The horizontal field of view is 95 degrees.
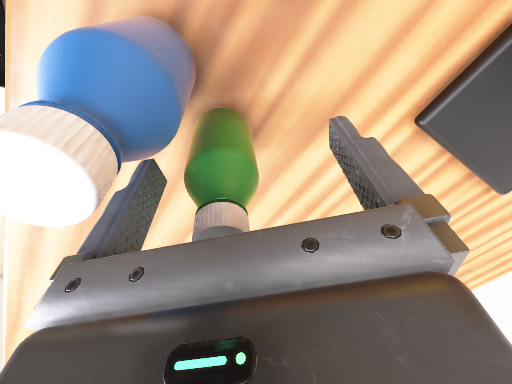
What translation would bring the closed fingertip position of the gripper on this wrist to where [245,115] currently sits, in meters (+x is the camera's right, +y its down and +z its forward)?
(0.001, -0.038, 0.044)

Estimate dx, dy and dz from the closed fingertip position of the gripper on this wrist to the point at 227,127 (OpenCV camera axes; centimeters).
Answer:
(-1.0, -1.8, 0.7)

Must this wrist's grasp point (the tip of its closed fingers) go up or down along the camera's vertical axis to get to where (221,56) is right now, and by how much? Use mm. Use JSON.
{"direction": "up", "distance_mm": 70}

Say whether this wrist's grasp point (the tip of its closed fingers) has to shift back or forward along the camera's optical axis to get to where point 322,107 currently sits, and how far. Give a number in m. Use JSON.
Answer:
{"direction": "forward", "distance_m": 0.046}

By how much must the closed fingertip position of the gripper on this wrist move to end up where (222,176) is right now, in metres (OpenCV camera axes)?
(-0.009, 0.017, -0.024)

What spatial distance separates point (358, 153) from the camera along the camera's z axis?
10.9 centimetres

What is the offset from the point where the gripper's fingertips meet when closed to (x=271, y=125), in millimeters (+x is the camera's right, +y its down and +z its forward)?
(23, -32, 52)

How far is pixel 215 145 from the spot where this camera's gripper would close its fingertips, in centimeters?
2.0

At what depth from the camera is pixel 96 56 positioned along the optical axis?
0.266 ft

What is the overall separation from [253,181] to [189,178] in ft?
0.123

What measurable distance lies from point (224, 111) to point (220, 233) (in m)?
0.110

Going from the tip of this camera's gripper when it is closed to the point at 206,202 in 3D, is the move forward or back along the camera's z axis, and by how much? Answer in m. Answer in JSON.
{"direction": "back", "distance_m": 0.035}

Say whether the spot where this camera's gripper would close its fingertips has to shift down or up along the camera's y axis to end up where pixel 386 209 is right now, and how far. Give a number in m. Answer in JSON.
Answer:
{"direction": "down", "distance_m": 0.031}

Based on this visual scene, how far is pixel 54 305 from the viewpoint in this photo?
67 mm

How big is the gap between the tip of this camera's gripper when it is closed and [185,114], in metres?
0.071

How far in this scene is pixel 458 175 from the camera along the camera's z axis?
26.5 cm

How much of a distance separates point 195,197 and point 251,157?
0.042 meters

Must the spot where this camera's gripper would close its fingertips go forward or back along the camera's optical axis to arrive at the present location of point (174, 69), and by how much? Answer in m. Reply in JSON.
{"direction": "back", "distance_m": 0.042}

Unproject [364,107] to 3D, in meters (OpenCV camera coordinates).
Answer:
(0.093, -0.072, 0.202)

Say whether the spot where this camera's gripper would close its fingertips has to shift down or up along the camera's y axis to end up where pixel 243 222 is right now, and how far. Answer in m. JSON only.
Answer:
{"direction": "down", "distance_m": 0.040}
